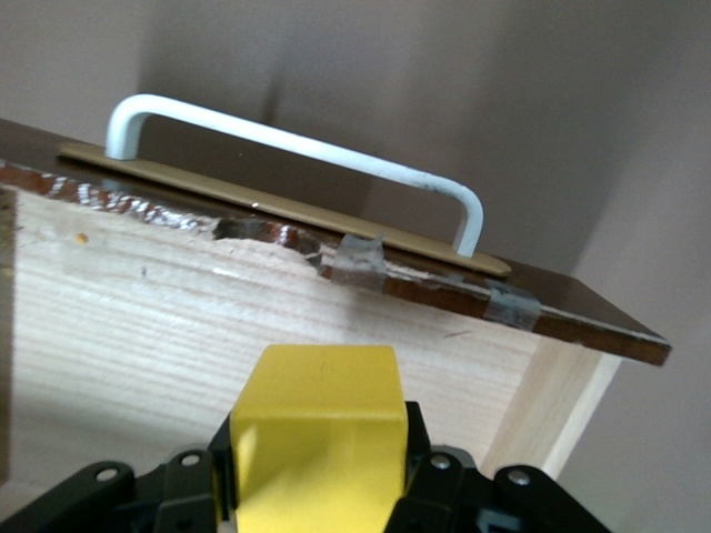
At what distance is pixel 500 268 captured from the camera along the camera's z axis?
0.644 ft

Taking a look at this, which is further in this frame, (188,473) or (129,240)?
(129,240)

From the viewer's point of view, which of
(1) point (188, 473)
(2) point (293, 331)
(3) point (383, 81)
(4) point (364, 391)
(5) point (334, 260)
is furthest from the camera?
(3) point (383, 81)

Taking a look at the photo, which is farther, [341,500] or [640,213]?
[640,213]

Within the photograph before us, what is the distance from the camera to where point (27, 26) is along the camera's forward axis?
29.8cm

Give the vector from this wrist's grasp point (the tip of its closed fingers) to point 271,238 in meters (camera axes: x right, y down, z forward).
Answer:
(-0.023, -0.072, 0.005)

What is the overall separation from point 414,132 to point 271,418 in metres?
0.249

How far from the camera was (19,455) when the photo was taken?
0.288m

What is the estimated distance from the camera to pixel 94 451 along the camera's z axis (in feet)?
0.934

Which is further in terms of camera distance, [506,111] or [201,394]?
[506,111]

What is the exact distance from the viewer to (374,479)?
0.128 m

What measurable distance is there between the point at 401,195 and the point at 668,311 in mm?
251

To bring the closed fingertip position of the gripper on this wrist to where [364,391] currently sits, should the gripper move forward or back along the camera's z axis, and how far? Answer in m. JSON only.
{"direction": "back", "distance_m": 0.025}

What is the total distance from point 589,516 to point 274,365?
0.339 feet

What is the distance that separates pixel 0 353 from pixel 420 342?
250mm

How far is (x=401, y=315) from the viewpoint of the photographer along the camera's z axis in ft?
0.807

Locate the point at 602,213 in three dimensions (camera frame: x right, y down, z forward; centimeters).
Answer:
(19.1, -4.3, 33.4)

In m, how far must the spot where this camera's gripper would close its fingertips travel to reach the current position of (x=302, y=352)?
0.029

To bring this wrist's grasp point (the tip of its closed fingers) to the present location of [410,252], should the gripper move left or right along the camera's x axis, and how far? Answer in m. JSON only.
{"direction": "right", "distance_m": 0.033}

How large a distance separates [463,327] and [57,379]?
0.821 feet

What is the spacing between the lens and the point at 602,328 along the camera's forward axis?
0.553 ft

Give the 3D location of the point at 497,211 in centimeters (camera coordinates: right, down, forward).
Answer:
(10.9, -4.4, 33.6)

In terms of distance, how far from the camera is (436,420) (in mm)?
272

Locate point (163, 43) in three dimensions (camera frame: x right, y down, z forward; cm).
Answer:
(-13.6, -15.8, 29.9)

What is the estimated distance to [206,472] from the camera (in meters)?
0.111

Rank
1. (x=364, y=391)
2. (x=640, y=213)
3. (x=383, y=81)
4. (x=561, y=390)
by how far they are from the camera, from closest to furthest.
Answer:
1. (x=364, y=391)
2. (x=561, y=390)
3. (x=383, y=81)
4. (x=640, y=213)

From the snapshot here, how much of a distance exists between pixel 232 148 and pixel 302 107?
2.44 inches
